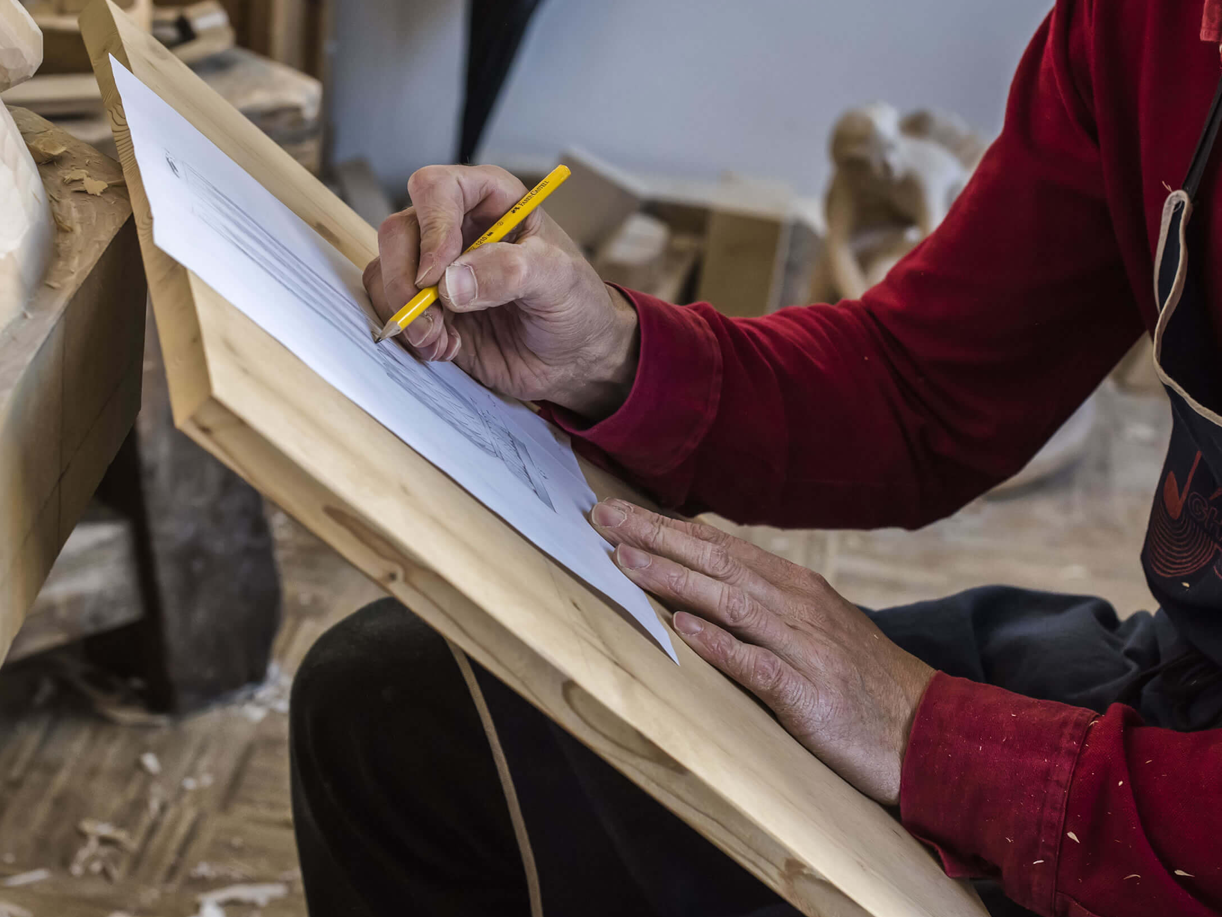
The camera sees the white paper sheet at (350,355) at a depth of 68.9 centimetres.
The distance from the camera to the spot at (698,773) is 63.4 centimetres.
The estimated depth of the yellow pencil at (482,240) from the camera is 82.0 centimetres.
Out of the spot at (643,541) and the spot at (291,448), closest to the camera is the spot at (291,448).
